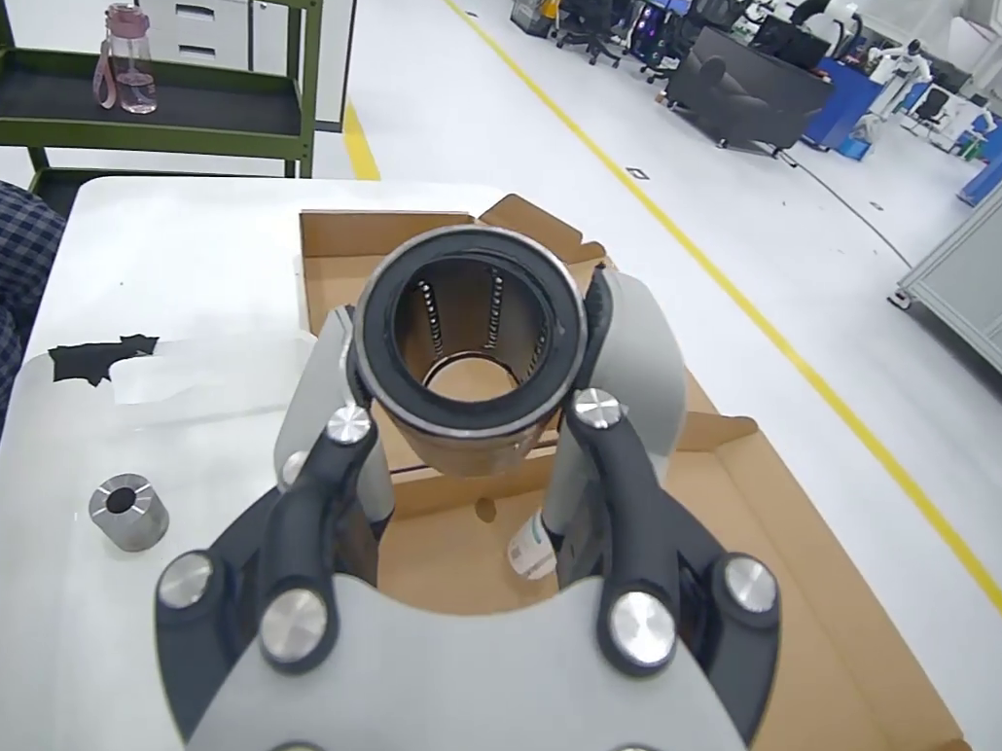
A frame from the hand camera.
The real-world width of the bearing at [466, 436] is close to 0.052 metres.
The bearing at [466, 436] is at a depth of 0.097 metres.
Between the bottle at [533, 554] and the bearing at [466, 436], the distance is 0.307 metres.
